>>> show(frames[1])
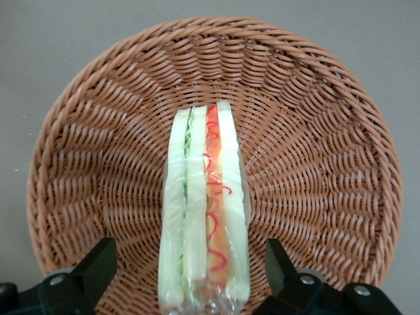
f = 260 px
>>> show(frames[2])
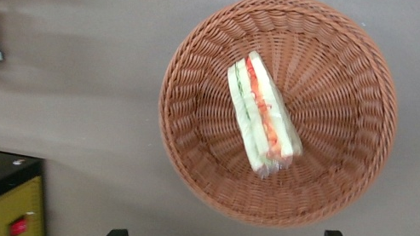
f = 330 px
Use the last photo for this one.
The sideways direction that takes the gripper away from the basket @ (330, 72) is left.
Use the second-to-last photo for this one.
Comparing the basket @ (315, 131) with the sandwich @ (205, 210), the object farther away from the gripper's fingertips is the basket.
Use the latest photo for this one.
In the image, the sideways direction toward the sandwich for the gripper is right.
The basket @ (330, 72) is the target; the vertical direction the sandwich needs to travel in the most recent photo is up.
